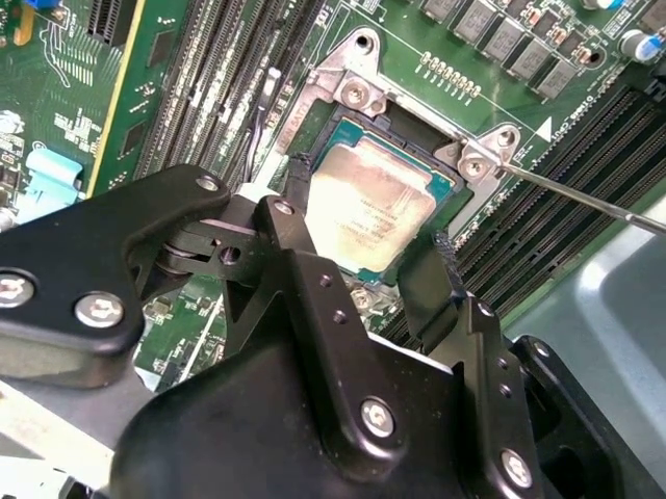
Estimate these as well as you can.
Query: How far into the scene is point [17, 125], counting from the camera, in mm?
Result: Approximately 142 millimeters.
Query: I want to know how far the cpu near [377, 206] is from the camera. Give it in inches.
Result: It's roughly 5.7 inches from the lens.
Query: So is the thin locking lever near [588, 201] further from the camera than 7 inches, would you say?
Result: nope
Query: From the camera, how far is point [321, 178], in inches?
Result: Point [321, 178] sits about 5.5 inches away.
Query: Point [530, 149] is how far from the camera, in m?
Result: 0.139 meters.
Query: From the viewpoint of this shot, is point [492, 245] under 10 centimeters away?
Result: nope
